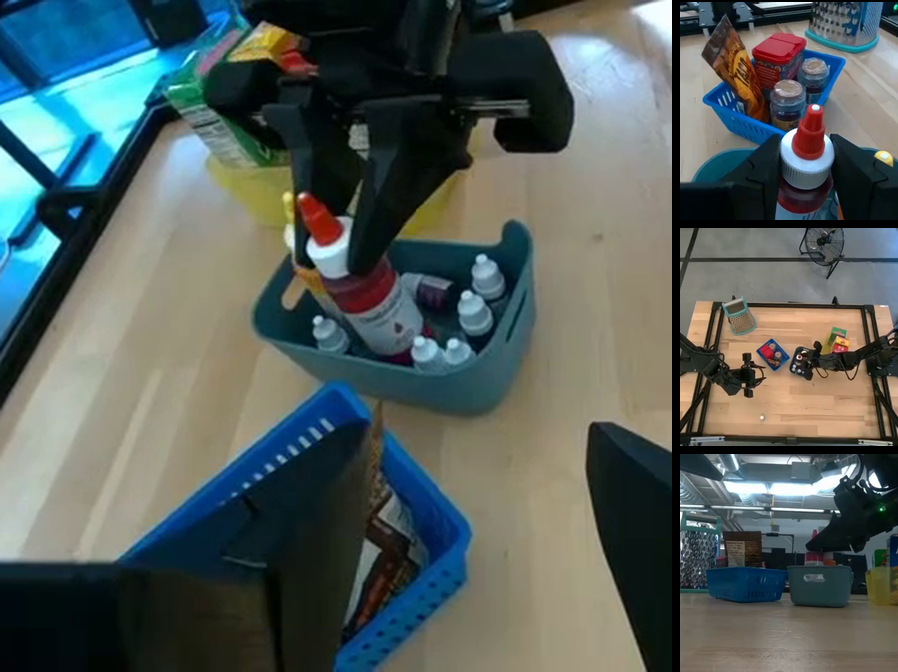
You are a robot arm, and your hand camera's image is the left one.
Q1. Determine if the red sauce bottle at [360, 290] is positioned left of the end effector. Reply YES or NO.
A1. YES

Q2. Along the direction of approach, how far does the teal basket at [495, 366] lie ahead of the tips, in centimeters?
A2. 18.5 cm

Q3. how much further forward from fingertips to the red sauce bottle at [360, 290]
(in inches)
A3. 7.4 in

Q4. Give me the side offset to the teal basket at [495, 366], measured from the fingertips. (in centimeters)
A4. right 2.6 cm

